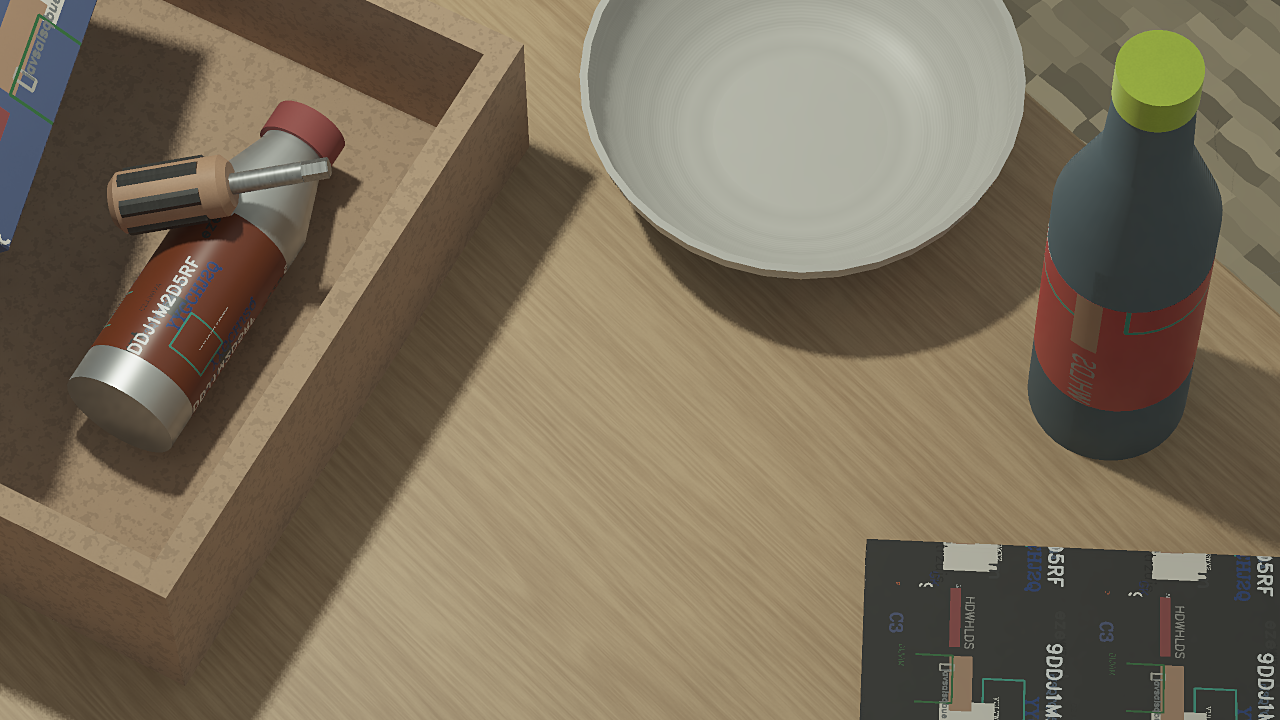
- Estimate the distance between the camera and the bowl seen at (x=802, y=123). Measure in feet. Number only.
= 6.1
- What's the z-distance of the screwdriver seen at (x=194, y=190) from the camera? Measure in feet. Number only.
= 5.8
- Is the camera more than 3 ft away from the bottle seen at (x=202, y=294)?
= Yes.
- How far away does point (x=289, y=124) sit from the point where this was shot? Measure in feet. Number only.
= 6.0
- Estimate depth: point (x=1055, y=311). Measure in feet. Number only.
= 5.7
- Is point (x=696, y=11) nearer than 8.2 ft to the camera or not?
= Yes.
